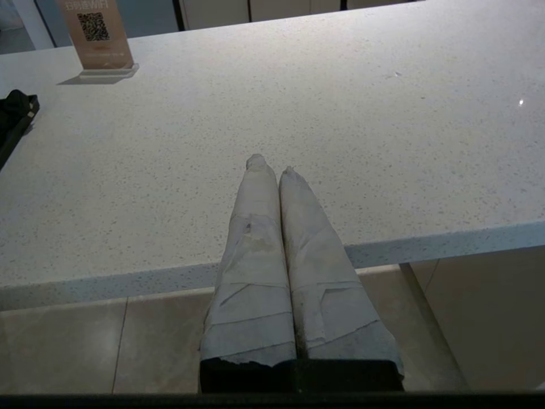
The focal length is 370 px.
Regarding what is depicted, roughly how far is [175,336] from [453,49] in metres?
1.088

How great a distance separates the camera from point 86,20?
55.3cm

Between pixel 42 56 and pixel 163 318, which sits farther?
pixel 163 318

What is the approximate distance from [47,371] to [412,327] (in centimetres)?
117.3

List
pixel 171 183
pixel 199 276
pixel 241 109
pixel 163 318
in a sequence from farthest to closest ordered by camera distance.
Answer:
pixel 163 318
pixel 241 109
pixel 171 183
pixel 199 276

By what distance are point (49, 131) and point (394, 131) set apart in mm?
421

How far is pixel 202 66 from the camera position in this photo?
0.567 meters

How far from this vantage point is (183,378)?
109.9 centimetres

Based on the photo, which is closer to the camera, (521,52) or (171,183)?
(171,183)

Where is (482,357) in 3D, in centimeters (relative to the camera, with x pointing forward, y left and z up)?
(89.6, -49.8, -36.3)

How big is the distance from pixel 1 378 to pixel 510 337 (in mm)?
1389

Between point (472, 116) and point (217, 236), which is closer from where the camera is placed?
point (217, 236)

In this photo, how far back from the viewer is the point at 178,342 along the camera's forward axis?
1.170 m

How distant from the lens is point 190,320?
122.0 centimetres

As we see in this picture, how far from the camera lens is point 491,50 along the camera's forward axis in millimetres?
558

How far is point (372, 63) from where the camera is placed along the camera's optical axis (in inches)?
21.71

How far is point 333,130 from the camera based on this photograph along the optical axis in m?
0.430

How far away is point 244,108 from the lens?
47.3 centimetres

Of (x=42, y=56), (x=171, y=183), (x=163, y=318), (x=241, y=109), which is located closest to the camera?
(x=171, y=183)

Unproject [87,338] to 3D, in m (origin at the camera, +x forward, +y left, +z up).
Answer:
(1.179, 0.625, -0.452)

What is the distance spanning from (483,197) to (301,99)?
0.806ft

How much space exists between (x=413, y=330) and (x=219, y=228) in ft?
3.483

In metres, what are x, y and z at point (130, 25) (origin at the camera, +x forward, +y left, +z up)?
(1.676, 0.674, 0.848)
